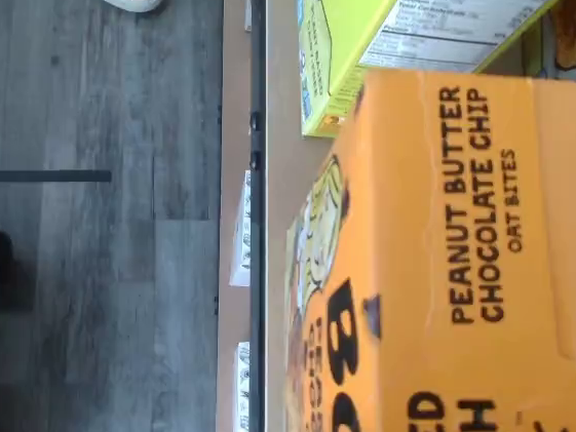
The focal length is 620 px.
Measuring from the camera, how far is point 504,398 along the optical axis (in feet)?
0.359

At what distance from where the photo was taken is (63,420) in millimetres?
899

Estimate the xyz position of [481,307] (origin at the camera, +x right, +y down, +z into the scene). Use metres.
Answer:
(0.036, 0.017, 0.113)

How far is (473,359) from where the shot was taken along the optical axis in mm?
111

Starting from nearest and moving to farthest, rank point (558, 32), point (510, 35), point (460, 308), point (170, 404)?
point (460, 308) < point (510, 35) < point (558, 32) < point (170, 404)

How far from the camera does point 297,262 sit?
211 mm

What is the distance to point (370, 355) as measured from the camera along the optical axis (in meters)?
0.111

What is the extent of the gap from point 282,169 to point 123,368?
0.738 meters

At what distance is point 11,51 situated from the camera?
3.384 ft

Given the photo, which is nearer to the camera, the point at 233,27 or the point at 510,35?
the point at 510,35

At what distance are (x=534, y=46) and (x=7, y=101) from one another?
3.024 ft

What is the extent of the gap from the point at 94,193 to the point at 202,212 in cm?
17.0

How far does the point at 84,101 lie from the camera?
1.024 meters

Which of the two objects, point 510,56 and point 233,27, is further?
point 233,27

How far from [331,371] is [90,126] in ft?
3.120

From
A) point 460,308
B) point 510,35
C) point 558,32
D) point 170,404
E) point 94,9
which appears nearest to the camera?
point 460,308

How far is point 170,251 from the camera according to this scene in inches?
38.53

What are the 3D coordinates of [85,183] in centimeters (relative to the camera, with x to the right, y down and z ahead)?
(-32.0, -5.2, 99.0)

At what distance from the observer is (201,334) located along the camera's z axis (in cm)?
95.2

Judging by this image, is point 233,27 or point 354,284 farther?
point 233,27

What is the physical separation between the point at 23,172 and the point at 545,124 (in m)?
0.977

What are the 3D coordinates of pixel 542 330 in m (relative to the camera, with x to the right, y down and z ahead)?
(0.047, 0.021, 0.113)
